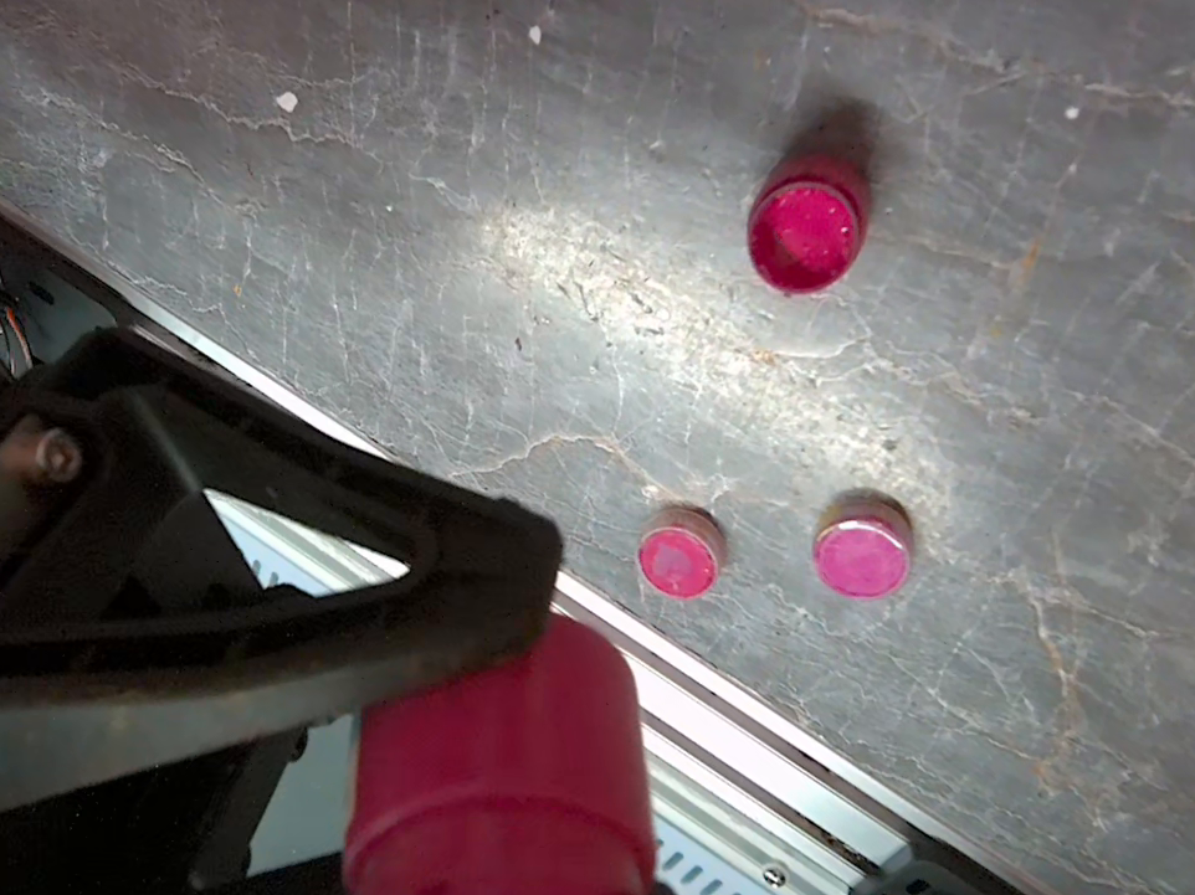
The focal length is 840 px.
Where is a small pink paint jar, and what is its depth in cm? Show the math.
Position in the image: (810, 212)
Edge pixels: (750, 218), (866, 231)
Size in pixels = √((866 − 750)² + (231 − 218)²) = 117 px
Real size ≈ 3.1 cm
Depth = focal length × real size / size in pixels = 840 × 3.1 / 117 = 22.3 cm
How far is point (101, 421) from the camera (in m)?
0.111
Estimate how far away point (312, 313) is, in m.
0.354
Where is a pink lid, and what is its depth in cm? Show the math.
Position in the image: (867, 533)
Edge pixels: (863, 499), (863, 598)
Size in pixels = 598 − 499 = 99 px
Real size ≈ 3.5 cm
Depth = focal length × real size / size in pixels = 840 × 3.5 / 99 = 29.7 cm
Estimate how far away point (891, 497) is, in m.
0.293
